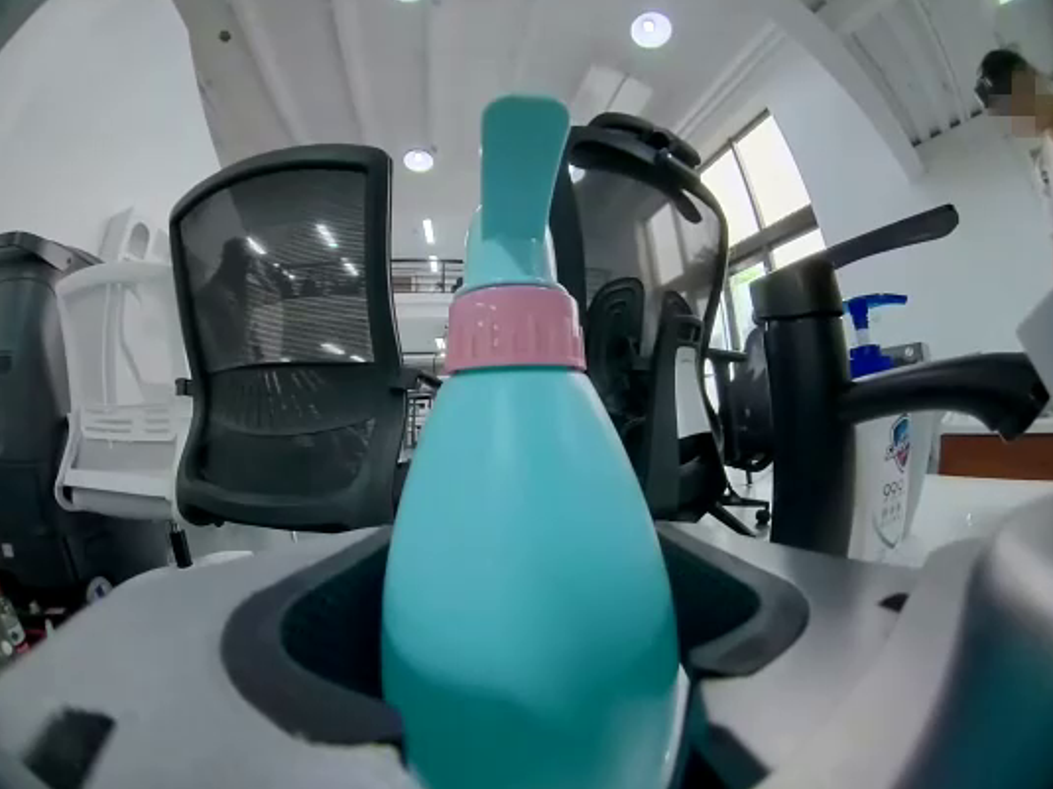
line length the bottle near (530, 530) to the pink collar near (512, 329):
5 centimetres
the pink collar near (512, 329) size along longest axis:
4 centimetres
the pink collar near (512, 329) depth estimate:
8 centimetres
